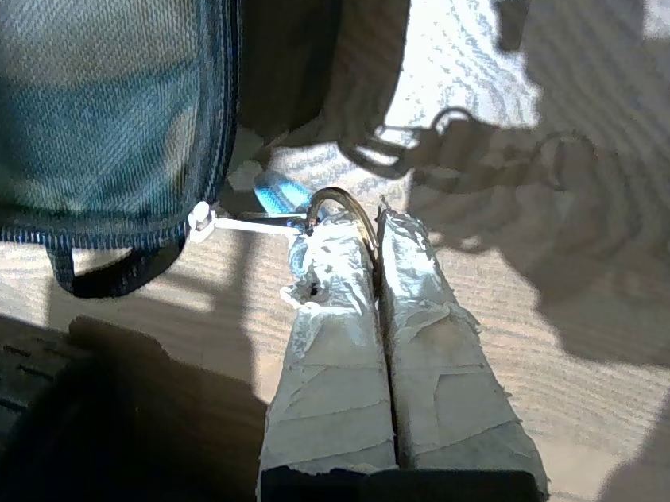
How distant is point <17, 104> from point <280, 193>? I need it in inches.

7.6 inches.

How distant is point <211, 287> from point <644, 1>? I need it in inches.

11.6 inches.

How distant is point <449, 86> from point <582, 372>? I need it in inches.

7.8 inches.

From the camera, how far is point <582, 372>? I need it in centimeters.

32.5 centimeters.

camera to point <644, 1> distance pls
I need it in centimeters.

23.7 centimeters.

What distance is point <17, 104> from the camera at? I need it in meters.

0.129 meters.

